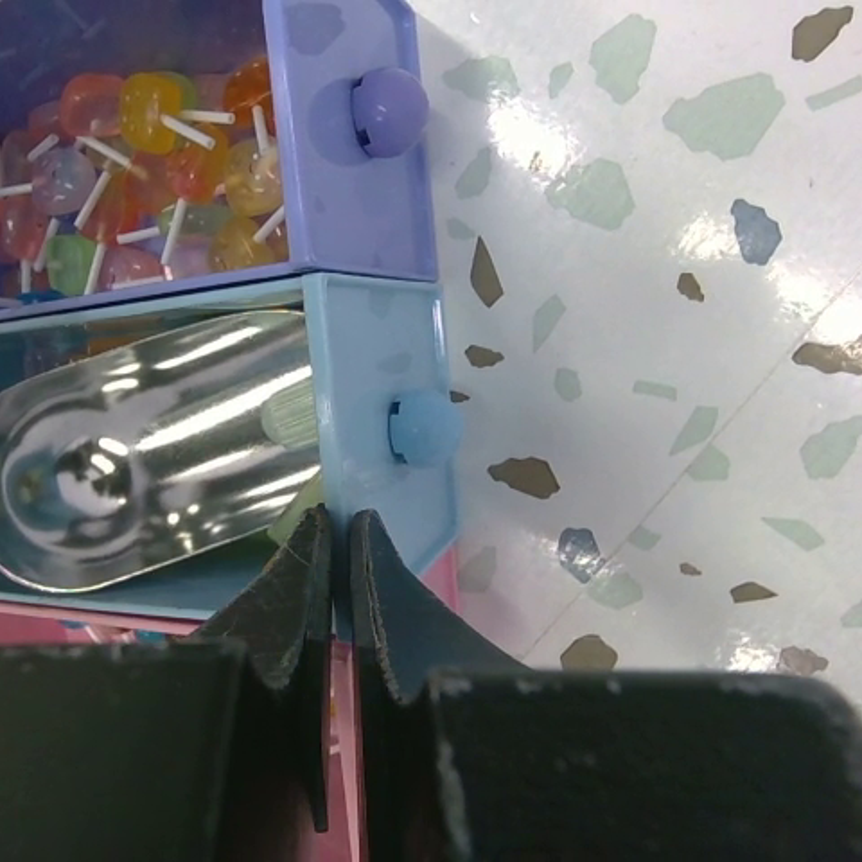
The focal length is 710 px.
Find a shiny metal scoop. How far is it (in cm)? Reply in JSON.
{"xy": [131, 458], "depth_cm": 18.4}
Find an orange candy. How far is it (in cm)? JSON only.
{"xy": [248, 88], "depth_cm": 19.4}
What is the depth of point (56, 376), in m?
0.18
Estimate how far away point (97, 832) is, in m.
0.03
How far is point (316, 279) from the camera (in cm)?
13.3
